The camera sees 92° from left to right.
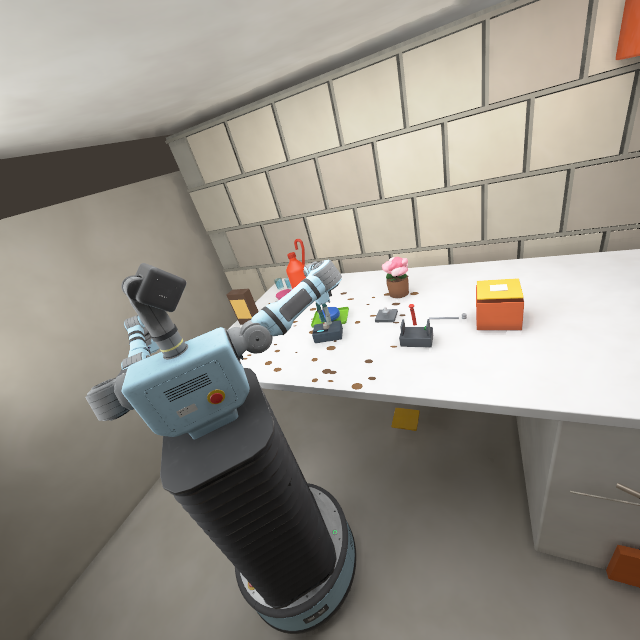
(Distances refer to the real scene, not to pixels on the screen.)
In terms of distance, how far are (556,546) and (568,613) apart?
197 mm

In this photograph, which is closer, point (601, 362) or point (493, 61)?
point (601, 362)

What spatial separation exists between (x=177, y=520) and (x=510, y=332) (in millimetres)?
2006

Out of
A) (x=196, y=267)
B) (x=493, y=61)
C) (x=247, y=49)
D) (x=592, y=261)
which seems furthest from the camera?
(x=196, y=267)

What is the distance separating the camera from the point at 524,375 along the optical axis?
969 millimetres

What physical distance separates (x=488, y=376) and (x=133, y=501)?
7.113ft

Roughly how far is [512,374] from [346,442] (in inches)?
48.02

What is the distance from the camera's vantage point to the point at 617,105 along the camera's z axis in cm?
122.2

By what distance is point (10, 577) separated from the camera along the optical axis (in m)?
1.421

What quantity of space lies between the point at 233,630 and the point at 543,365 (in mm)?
1620

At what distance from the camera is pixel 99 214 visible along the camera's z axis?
5.824ft

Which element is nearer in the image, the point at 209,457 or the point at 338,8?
the point at 209,457

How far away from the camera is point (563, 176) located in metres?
1.403

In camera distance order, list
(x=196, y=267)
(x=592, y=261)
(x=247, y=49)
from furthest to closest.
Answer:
(x=196, y=267)
(x=592, y=261)
(x=247, y=49)

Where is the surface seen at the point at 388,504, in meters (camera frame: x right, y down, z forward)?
(0.348, 0.938, 1.574)

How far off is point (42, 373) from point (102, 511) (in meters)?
0.875

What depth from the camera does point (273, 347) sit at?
1485 millimetres

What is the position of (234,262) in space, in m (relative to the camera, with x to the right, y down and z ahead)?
(-0.673, -0.453, 2.437)

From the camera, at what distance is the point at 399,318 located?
1.417 meters

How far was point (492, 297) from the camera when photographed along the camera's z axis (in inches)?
44.05

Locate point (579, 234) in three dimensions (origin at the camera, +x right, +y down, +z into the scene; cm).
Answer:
(126.9, -41.8, 151.4)

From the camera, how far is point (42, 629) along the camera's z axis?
149.9cm

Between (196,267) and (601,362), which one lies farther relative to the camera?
(196,267)
